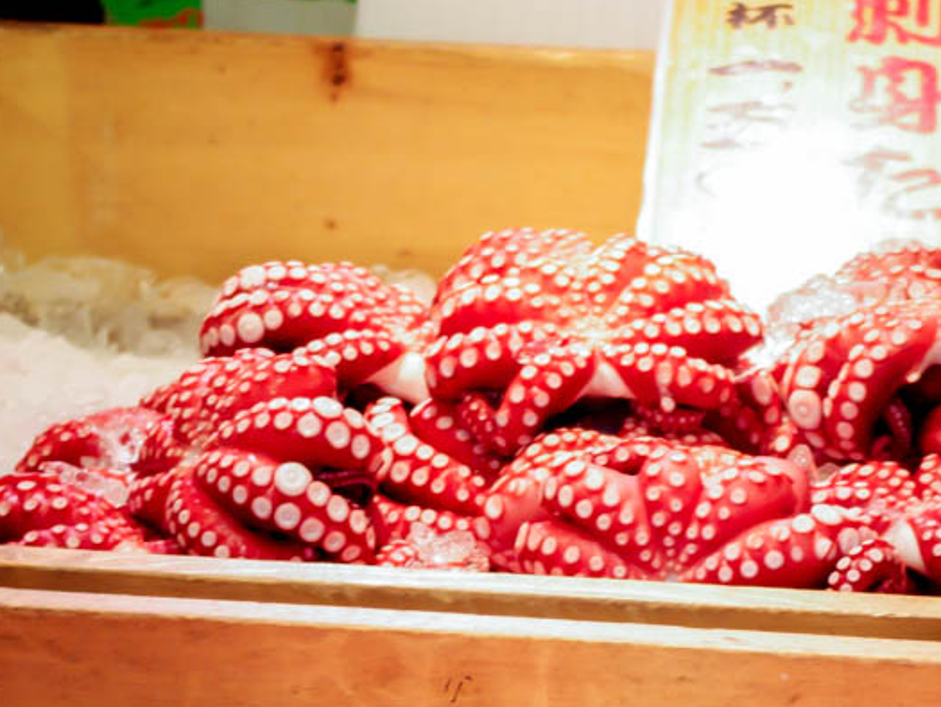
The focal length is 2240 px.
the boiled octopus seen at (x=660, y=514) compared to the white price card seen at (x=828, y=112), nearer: The boiled octopus
